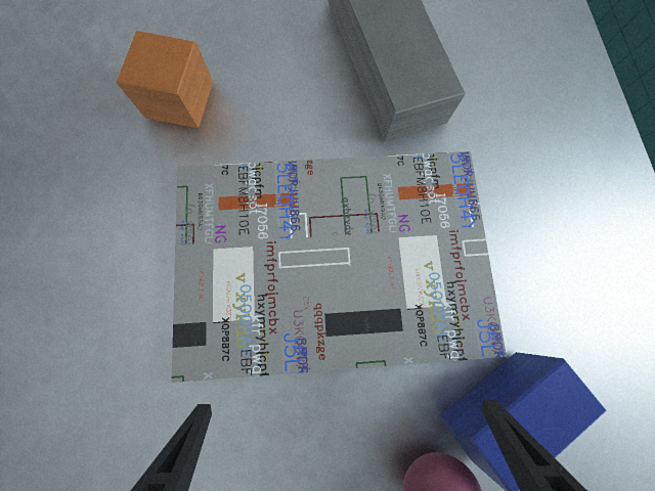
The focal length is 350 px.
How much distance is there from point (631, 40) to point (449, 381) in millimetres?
621

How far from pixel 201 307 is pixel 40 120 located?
0.191 m

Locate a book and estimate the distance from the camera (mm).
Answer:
[331, 266], 228 mm

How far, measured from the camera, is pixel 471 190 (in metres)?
0.243

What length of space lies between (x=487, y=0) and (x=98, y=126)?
32.8cm

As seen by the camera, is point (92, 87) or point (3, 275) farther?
point (92, 87)

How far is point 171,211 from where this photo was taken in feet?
0.808

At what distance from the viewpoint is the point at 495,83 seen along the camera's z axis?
277mm

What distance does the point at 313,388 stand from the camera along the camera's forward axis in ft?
0.730

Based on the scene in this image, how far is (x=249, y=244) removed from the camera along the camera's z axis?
0.756 feet

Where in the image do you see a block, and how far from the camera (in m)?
[531, 402], 0.178 m

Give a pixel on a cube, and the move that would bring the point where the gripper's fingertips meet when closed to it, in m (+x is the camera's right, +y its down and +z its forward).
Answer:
(166, 79), offset (-0.110, -0.162, 0.103)

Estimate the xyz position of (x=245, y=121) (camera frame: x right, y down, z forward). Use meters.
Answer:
(-0.062, -0.094, 0.264)

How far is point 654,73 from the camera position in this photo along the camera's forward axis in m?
0.499

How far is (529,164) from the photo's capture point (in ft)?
0.858

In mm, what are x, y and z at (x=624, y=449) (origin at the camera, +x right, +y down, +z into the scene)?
(186, 128, 219)

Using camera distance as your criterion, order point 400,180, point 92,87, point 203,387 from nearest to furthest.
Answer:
point 203,387 < point 400,180 < point 92,87

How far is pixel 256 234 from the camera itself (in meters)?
0.232

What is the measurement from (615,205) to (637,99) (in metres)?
0.421

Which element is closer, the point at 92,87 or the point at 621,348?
the point at 621,348
